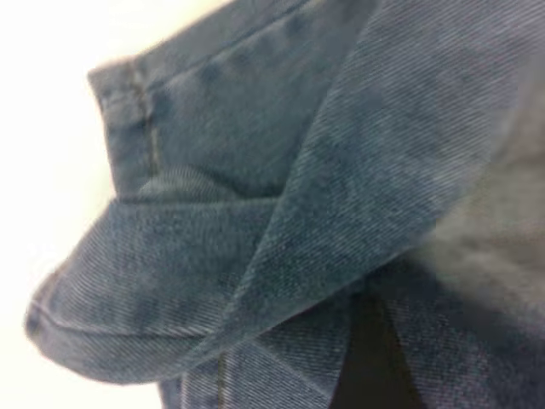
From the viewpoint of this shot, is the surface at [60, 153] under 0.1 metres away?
No
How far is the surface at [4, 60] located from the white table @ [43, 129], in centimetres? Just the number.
3.8
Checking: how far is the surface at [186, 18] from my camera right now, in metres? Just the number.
0.209
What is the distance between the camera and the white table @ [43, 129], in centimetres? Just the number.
22.6
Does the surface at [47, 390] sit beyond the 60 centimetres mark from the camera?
No
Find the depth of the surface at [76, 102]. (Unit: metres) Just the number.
0.221
